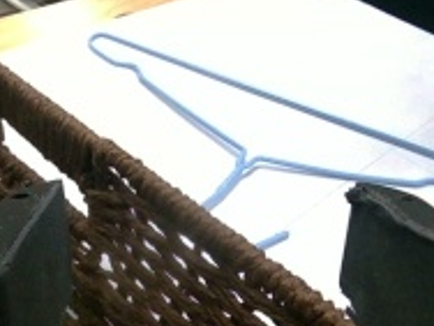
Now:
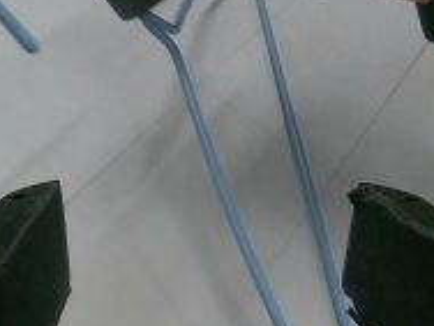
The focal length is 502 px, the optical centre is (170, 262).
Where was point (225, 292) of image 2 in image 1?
hidden
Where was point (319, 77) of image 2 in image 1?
out of view
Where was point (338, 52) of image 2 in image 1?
out of view
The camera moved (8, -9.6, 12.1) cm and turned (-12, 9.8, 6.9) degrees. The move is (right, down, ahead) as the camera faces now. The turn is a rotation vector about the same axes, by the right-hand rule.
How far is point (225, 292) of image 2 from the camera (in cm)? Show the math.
Same point in image 1: hidden, so can't triangulate
Depth ≈ 22.0 cm
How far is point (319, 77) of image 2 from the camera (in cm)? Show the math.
Same point in image 1: out of view, so can't triangulate
Depth ≈ 30.6 cm
